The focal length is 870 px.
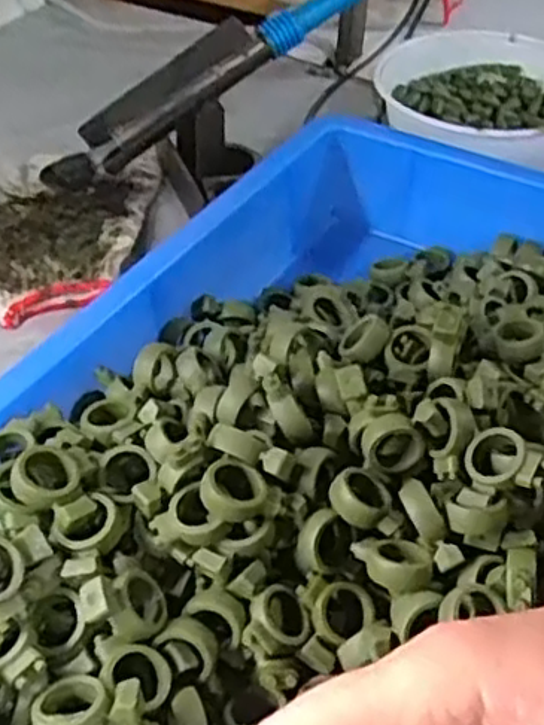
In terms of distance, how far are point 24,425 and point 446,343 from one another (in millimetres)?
196

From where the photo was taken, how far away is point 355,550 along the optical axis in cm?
36.2

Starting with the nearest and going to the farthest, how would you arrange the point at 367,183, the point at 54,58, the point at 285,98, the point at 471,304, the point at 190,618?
the point at 190,618 → the point at 471,304 → the point at 367,183 → the point at 285,98 → the point at 54,58

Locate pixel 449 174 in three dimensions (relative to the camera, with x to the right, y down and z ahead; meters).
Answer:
(0.116, -0.123, 0.562)

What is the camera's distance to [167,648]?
13.50 inches

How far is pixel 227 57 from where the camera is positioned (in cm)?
60.1

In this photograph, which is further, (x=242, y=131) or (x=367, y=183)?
(x=242, y=131)

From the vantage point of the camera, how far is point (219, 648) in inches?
13.75

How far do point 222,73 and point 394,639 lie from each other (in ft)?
1.36

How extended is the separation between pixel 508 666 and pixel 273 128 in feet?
2.31

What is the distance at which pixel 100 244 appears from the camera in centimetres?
60.7

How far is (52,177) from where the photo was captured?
58.9cm

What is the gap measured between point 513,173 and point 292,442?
26.1cm

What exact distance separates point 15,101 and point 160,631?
2.335 ft

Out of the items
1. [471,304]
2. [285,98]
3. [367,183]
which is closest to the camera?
[471,304]

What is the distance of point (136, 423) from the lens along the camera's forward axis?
0.40m

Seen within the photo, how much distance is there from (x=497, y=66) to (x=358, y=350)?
420 mm

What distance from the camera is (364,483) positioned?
0.37m

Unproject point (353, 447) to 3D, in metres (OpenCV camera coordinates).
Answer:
(0.037, 0.038, 0.388)

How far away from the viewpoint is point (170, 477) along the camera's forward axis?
0.36m

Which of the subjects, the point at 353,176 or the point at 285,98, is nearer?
the point at 353,176

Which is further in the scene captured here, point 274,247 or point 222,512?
point 274,247

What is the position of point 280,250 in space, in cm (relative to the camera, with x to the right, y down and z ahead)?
(0.7, -8.0, 61.9)
